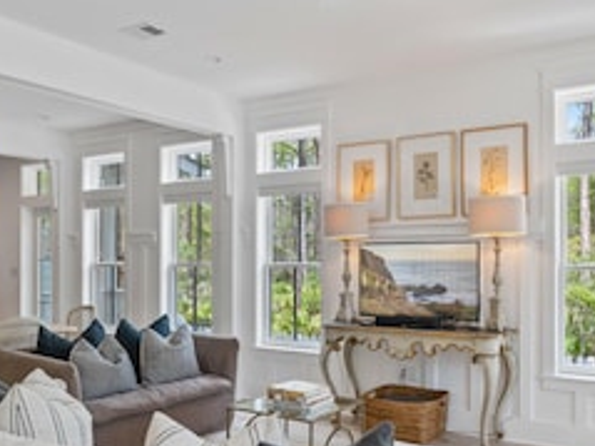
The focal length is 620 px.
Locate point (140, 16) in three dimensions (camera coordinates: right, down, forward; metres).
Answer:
(-0.91, -1.28, 4.19)

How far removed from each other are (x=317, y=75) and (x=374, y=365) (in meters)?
2.43

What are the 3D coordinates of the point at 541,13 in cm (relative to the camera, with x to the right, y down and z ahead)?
(154, -130, 367)

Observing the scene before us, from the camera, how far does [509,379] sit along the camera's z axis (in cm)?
430

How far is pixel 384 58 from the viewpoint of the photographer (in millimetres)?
4663

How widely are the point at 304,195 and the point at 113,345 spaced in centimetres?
213

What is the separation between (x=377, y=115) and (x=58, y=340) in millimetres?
2867

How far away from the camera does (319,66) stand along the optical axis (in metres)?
4.95

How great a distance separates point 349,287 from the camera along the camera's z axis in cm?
525

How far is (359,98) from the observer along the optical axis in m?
5.29

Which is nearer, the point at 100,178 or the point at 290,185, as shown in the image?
the point at 290,185

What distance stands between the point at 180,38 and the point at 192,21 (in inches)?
15.1

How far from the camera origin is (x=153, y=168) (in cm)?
691

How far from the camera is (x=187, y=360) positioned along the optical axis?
4.66m

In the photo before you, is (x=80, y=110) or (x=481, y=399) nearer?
(x=481, y=399)

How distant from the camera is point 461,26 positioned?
3.95 metres

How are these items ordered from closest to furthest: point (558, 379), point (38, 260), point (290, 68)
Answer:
point (558, 379)
point (290, 68)
point (38, 260)

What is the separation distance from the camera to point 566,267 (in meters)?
4.18

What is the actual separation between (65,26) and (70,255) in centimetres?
373

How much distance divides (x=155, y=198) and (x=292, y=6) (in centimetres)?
351

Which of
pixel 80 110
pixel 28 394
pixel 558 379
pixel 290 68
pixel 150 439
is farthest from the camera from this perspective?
pixel 80 110

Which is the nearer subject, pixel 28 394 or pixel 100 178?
pixel 28 394

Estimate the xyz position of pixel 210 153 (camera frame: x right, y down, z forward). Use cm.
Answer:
(-78, -69, 653)
